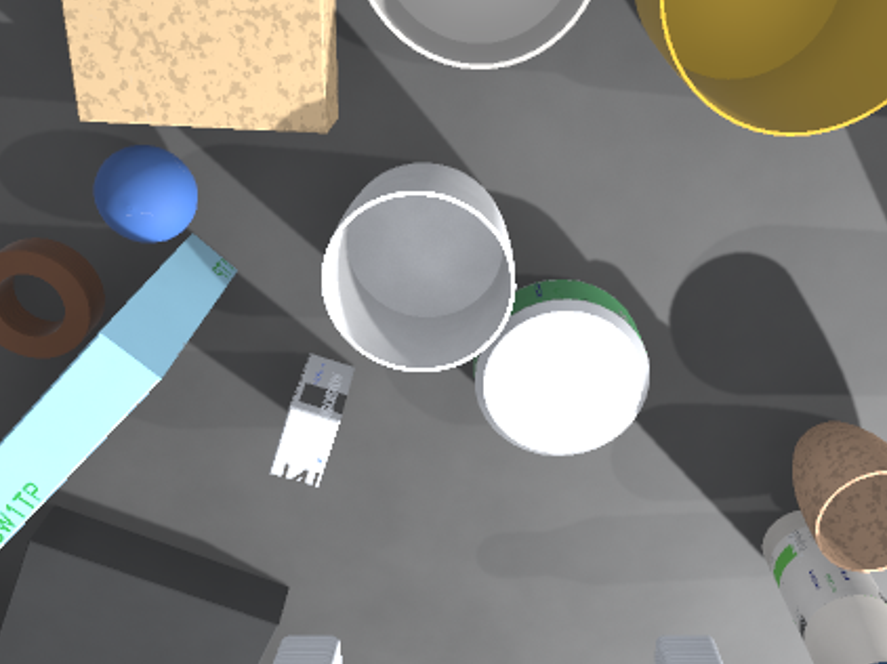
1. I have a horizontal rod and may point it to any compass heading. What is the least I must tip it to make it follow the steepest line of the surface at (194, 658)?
Approx. 0°.
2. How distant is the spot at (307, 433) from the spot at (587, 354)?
Approx. 5 inches.
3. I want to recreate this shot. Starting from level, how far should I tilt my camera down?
Approx. 66°.
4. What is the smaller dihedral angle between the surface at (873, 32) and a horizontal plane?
Approx. 86°.
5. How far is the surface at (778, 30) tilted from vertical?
Approx. 90°.
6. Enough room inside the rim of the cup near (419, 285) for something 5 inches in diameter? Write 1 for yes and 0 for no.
0
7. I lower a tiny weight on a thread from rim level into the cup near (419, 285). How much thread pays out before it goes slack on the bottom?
Approx. 2 inches.
